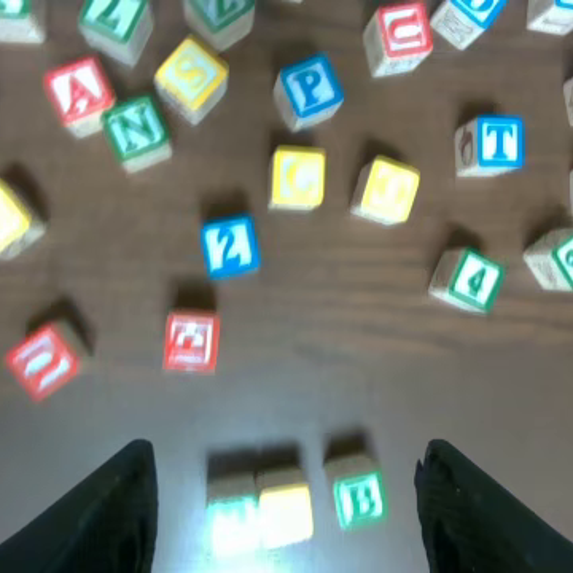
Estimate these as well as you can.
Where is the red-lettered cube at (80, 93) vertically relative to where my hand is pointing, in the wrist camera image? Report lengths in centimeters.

up 4.4

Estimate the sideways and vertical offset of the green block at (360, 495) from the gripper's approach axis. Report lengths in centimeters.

right 4.6; down 17.6

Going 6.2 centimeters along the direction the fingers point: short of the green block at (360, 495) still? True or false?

True.

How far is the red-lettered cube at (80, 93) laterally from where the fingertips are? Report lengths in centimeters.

left 11.2

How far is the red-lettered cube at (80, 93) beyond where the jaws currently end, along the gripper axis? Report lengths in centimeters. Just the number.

22.9

